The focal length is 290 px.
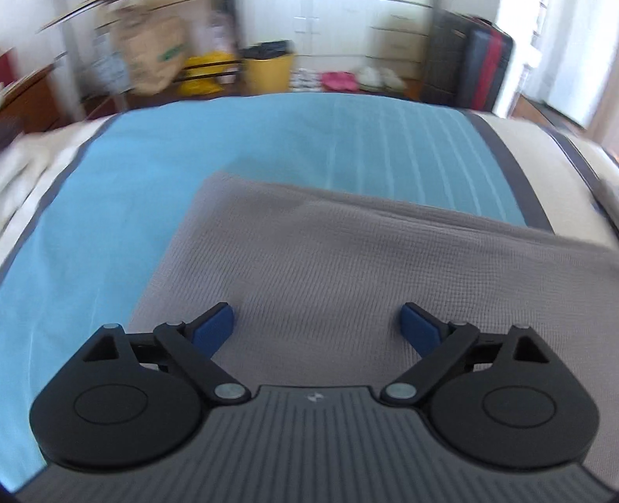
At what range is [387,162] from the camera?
9.09 inches

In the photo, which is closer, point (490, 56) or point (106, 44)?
point (490, 56)

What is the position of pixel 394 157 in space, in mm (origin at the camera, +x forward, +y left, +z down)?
(235, -73, -81)

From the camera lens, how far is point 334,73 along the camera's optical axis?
134.1cm

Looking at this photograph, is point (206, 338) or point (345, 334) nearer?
point (206, 338)

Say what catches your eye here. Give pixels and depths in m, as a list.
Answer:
- striped bedspread [192,162]: 0.243 m

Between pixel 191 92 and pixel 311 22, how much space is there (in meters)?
0.711

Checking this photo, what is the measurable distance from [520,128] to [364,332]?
0.355m

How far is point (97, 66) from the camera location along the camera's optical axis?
92.7 centimetres

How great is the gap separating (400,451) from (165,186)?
246 mm

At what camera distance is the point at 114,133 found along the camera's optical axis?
29.5 centimetres

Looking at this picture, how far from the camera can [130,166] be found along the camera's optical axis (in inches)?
9.71

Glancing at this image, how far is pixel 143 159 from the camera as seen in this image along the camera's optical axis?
25.1cm

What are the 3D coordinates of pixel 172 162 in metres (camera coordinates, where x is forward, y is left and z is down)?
(0.244, 0.129, -0.083)

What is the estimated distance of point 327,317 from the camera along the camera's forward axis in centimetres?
14.4

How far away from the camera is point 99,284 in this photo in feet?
0.548

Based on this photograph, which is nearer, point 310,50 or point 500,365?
point 500,365

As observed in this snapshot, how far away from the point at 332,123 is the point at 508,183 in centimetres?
18.0
